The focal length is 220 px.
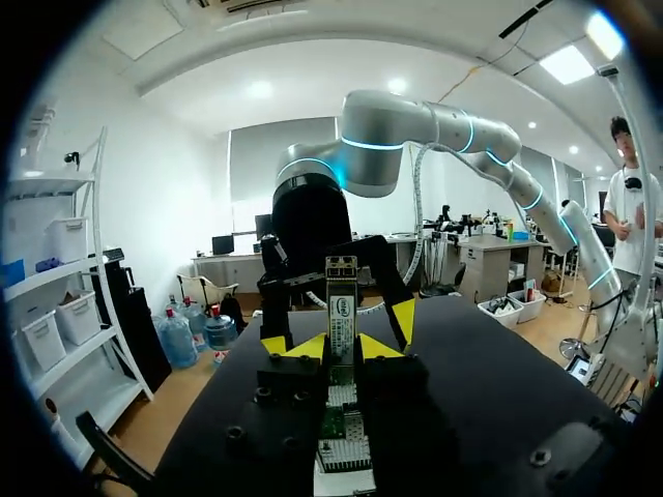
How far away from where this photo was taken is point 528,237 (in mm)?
1891

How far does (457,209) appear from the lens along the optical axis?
288.5 centimetres

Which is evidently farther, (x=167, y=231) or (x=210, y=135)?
(x=210, y=135)

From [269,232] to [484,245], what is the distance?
2508 millimetres

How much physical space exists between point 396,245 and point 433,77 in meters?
2.147

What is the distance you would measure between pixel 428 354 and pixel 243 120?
3344 mm

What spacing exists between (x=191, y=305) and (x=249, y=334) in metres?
1.598

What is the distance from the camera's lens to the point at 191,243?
2321 millimetres

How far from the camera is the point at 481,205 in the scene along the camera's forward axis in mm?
2858

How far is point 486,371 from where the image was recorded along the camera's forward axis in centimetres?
29.8

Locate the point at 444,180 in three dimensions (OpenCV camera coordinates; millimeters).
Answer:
(1532, -1078, 2856)

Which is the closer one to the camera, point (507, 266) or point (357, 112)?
point (357, 112)

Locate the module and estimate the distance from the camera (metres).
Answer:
(341, 300), 0.100 metres

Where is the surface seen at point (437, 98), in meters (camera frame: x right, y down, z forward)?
(1.234, -1.986, 2.084)

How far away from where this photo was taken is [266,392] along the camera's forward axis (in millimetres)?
67

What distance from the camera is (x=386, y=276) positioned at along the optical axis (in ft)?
0.591

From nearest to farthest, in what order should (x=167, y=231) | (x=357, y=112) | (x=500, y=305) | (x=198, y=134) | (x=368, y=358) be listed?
(x=368, y=358) < (x=357, y=112) < (x=500, y=305) < (x=167, y=231) < (x=198, y=134)

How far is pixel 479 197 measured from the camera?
2.845 metres
